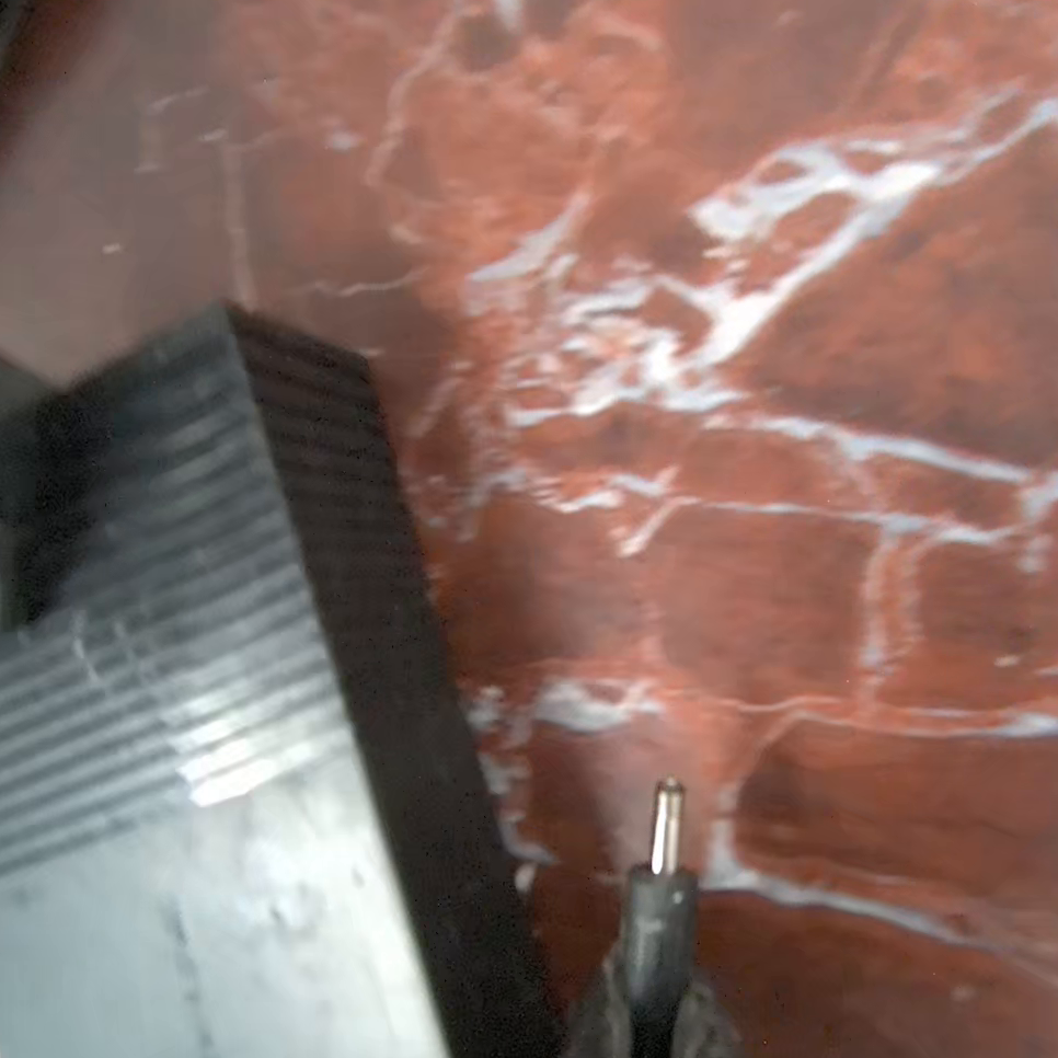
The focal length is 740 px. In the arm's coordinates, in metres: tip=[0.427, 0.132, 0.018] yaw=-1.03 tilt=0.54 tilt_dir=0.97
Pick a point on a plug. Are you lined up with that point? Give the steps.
Plug: pixel (660, 893)
Where the gripper would land: (646, 967)
Error right in the image ≈ 0.006 m
Error up in the image ≈ 0.017 m
Image right, in the arm's axes = (cos(yaw), sin(yaw)) = (cos(-1.03), sin(-1.03)) = (0.515, -0.857)
Image up, in the arm's axes = (-sin(yaw), cos(yaw)) = (0.857, 0.515)
Move = error right × image right + error up × image up = 0.006 × (0.515, -0.857) + 0.017 × (0.857, 0.515) = (0.018, 0.004) m
New position = tip + move = (0.427, 0.132) + (0.018, 0.004) = (0.445, 0.136) m
Length of the move = √(0.018² + 0.004²) = 0.018 m
Lined up (within 0.02 m)? 0.018 < 0.02, so yes
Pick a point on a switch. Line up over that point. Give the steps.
Switch: pixel (207, 825)
Where the gripper would land: (646, 967)
Error right in the image ≈ -0.047 m
Error up in the image ≈ 0.023 m
Image right, in the arm's axes = (cos(yaw), sin(yaw)) = (cos(-1.03), sin(-1.03)) = (0.515, -0.857)
Image up, in the arm's axes = (-sin(yaw), cos(yaw)) = (0.857, 0.515)
Move = error right × image right + error up × image up = -0.047 × (0.515, -0.857) + 0.023 × (0.857, 0.515) = (-0.004, 0.052) m
New position = tip + move = (0.427, 0.132) + (-0.004, 0.052) = (0.423, 0.184) m
Length of the move = √((-0.004)² + 0.052²) = 0.052 m
Lined up before moving (within 0.02 m)? 0.052 ≥ 0.02, so no
